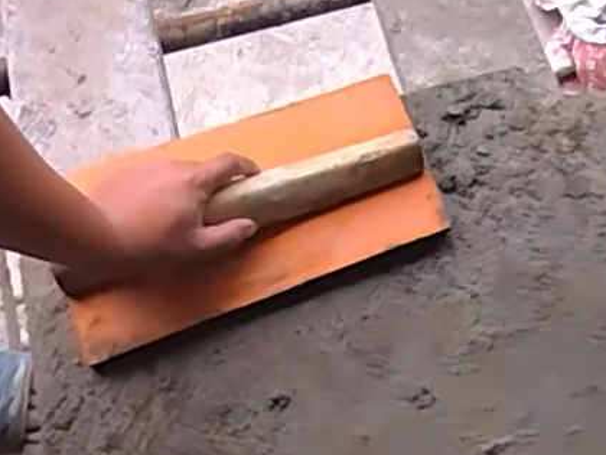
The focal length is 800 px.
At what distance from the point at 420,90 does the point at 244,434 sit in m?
0.35

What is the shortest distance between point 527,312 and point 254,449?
257 millimetres

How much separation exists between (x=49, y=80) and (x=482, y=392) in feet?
1.65

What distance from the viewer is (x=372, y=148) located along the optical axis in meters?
0.70

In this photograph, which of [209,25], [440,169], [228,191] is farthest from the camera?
[209,25]

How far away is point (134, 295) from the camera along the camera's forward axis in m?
0.69

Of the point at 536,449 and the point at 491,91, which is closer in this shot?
the point at 536,449

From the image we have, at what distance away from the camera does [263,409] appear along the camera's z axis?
2.266 ft

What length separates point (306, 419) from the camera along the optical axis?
2.256 feet

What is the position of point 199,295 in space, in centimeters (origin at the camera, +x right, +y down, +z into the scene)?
(-8.5, 5.4, 69.0)

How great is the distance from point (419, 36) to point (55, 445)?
19.79 inches

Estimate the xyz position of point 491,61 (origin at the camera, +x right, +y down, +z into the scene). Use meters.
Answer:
(0.196, -0.173, 0.811)

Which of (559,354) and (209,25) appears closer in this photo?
(559,354)

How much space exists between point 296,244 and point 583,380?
0.876 feet

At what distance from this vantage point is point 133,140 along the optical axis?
0.78 meters

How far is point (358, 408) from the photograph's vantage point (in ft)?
2.26

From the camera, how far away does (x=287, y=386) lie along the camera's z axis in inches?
27.35

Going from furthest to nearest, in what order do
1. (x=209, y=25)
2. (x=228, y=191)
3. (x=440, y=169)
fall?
(x=209, y=25)
(x=440, y=169)
(x=228, y=191)

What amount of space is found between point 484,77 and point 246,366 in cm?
35.2

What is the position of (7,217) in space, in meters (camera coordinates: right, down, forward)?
(-0.176, -0.008, 0.494)

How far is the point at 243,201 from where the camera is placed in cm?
67.0

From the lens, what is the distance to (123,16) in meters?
0.82

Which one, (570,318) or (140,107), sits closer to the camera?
(570,318)
